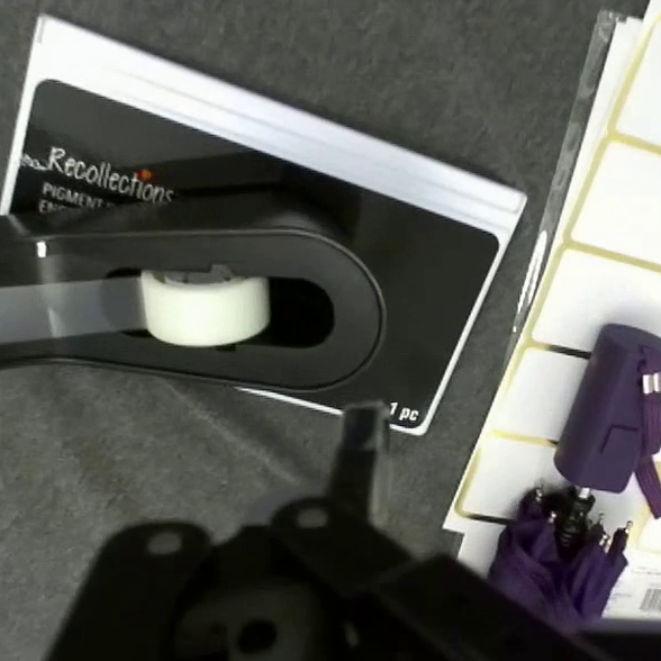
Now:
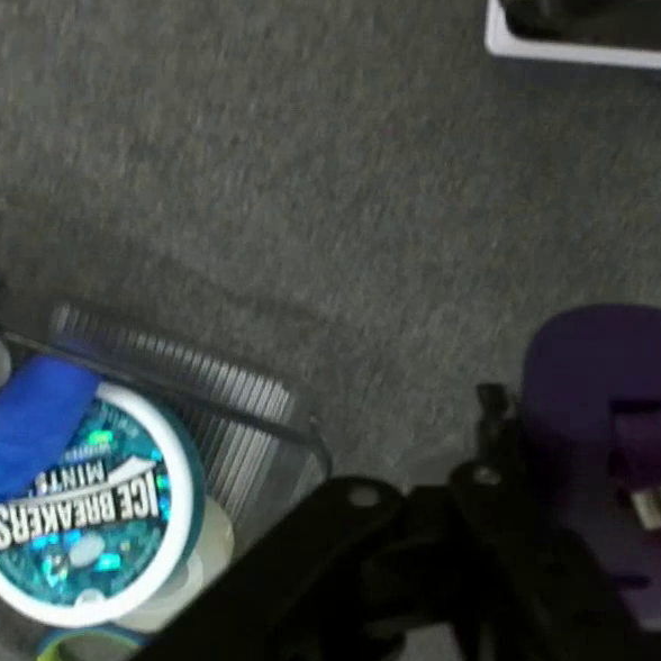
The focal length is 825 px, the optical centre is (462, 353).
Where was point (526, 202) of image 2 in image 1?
[18, 413]
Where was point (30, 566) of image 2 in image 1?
out of view
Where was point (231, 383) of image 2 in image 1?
out of view
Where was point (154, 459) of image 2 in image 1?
out of view
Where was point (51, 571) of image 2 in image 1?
out of view
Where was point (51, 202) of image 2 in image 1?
out of view
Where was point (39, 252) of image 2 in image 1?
out of view
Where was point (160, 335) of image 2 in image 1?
out of view
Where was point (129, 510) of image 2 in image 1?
out of view
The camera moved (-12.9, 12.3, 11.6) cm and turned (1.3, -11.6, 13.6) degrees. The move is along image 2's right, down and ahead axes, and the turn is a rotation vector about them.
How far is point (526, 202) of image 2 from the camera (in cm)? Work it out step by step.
In image 1: (18, 413)
Lens distortion: small
Without the rotation = (18, 413) rotated by (-1.3, 11.6, -13.6) degrees = (238, 503)
Parallax in y = 503 − 202 = 301 px
Pixels from centre = 503 − 353 = 150 px
Depth = (focal length × move down − pixels from centre × move ahead) ÷ parallax = (825 × 12.3 − 150 × 11.6) ÷ 301 = (10147.5 − 1740) ÷ 301 = 8407.5 ÷ 301 = 27.9 cm
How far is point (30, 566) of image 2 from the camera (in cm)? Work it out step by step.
In image 1: out of view, so can't triangulate
Depth by eye ≈ 27.6 cm
